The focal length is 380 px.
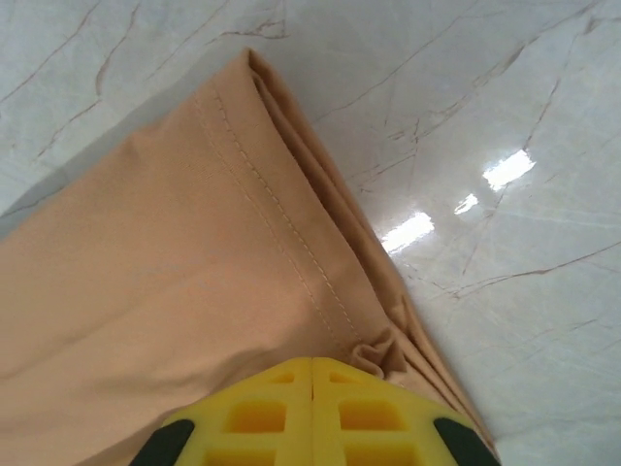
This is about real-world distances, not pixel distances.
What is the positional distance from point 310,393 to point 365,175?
6.7 centimetres

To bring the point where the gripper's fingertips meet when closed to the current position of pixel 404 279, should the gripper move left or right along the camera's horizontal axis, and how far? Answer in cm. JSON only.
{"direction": "right", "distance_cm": 3.2}

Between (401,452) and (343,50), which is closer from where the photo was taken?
(401,452)

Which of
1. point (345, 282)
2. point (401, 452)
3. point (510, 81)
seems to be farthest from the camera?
point (345, 282)

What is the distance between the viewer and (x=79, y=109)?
0.11 m

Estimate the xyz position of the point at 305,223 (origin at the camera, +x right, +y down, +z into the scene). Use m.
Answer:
(0.000, -0.003, 0.113)

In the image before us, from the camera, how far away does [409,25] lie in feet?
0.32

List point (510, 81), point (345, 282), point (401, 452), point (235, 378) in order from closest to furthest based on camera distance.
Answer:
1. point (401, 452)
2. point (510, 81)
3. point (345, 282)
4. point (235, 378)

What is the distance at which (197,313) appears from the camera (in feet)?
0.44

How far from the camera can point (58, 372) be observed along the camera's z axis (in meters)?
0.15

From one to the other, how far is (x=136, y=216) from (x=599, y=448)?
0.20 meters

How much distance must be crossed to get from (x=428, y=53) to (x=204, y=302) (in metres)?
0.10

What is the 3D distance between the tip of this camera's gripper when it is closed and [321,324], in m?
0.04

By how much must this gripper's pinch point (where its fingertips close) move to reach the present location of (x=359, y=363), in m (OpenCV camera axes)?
(0.016, 0.008, 0.035)

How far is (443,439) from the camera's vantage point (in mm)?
57

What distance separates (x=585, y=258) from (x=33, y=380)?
212 mm

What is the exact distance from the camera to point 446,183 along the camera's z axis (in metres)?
0.11

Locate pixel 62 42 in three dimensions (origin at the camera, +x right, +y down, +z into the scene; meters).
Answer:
(-0.068, -0.054, 0.106)

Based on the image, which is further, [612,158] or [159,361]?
[159,361]

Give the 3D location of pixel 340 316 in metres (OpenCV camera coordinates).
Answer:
(0.011, 0.027, 0.125)

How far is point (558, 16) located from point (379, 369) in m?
0.11

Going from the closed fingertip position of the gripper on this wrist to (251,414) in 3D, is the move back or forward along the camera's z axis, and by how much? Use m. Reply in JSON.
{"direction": "back", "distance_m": 0.022}

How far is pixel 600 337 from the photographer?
0.13 meters

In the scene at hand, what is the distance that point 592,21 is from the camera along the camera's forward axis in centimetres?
9.2

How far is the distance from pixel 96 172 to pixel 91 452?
13.9cm

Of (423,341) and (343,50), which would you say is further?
(423,341)

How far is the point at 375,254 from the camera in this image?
0.12 meters
